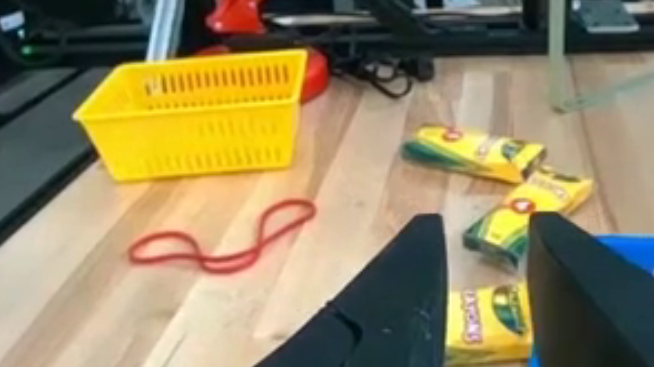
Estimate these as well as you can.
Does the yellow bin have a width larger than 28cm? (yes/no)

no

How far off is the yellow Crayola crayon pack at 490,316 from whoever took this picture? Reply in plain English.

The yellow Crayola crayon pack at 490,316 sits about 33.2cm away.

